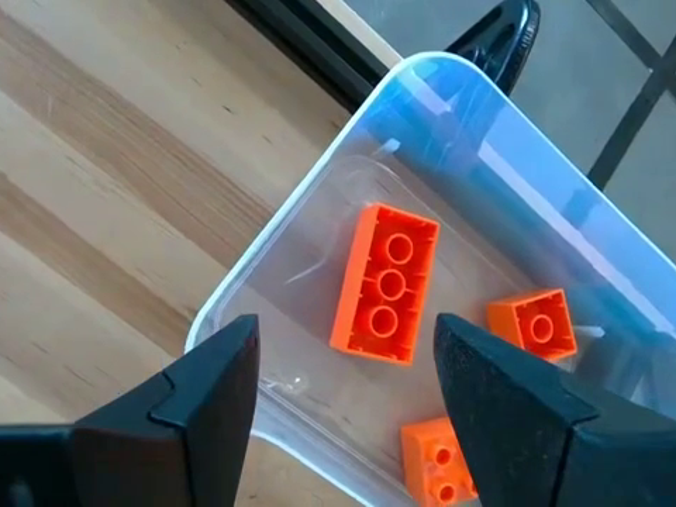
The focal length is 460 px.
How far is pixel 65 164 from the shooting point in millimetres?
184

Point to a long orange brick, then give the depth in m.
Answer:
[385,282], 0.204 m

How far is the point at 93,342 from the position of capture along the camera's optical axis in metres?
0.184

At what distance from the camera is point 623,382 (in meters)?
0.250

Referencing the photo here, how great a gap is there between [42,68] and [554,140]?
1.363m

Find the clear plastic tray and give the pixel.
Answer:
(314, 197)

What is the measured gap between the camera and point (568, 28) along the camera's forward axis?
1354 millimetres

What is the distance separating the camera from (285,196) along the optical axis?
8.47 inches

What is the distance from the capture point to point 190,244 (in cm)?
20.0

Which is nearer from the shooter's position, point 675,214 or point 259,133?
point 259,133

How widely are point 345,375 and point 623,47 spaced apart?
162.4cm

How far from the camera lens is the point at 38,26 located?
184 millimetres

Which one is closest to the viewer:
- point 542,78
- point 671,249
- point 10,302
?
point 10,302

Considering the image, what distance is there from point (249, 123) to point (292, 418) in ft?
0.458

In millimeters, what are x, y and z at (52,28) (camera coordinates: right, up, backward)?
(-122, 96, -186)

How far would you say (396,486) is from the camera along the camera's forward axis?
0.226m

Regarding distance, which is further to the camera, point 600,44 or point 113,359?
point 600,44

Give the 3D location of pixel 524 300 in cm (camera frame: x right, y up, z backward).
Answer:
(8.7, -2.2, -22.0)

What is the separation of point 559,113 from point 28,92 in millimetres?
1406
